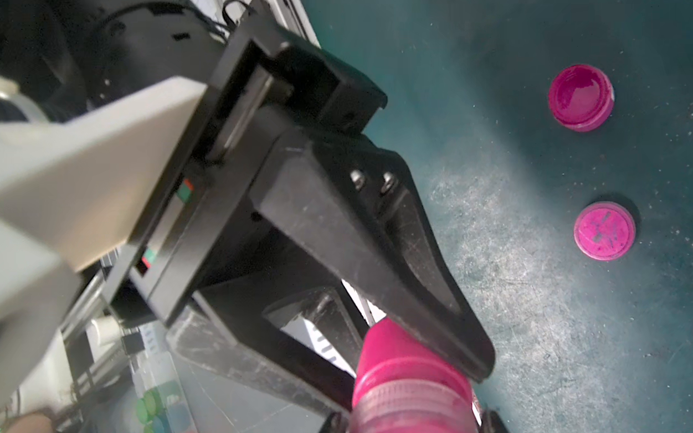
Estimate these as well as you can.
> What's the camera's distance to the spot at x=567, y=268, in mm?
In this image, the depth of the spot at x=567, y=268 is roughly 225 millimetres.
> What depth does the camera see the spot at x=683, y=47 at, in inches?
From the viewpoint of this photo, the spot at x=683, y=47 is 7.1 inches away.
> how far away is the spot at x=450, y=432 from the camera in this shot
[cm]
The spot at x=450, y=432 sits 7.9 centimetres from the camera.
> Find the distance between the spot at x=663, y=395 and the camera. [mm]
The z-distance from the camera to the spot at x=663, y=395 is 193 millimetres.
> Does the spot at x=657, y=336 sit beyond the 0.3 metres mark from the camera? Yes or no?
no
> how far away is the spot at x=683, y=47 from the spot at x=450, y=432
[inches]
The spot at x=683, y=47 lies at a distance from the spot at x=450, y=432 of about 9.2 inches.
